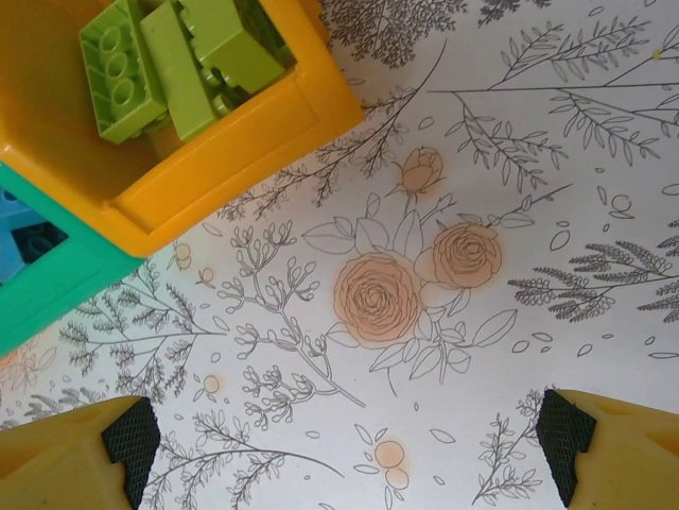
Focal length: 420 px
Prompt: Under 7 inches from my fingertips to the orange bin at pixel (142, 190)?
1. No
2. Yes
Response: 2. Yes

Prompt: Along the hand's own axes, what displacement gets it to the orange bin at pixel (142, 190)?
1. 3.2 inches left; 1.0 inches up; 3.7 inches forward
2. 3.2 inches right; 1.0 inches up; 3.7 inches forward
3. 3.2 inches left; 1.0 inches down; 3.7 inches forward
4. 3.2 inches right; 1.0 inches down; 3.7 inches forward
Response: 1. 3.2 inches left; 1.0 inches up; 3.7 inches forward

